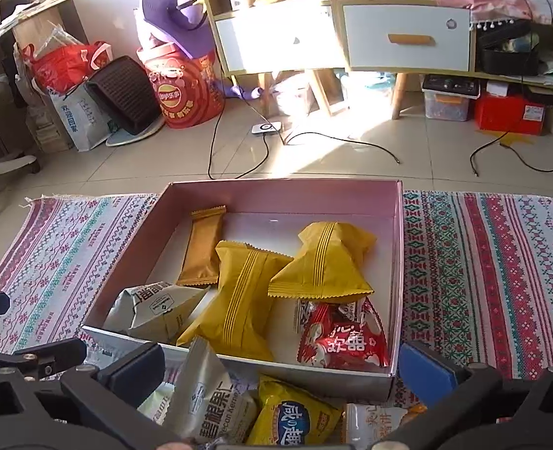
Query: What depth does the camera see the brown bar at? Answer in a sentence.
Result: Looking through the camera, the brown bar is about 0.361 m away.
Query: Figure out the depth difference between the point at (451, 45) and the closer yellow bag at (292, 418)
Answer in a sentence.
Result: The offset in depth of the point at (451, 45) relative to the yellow bag at (292, 418) is 0.673 m.
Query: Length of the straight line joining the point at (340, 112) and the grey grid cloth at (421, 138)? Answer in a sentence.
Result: The camera can't see the grey grid cloth from here.
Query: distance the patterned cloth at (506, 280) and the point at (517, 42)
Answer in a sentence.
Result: The estimated distance from the point at (517, 42) to the patterned cloth at (506, 280) is 0.882 m.
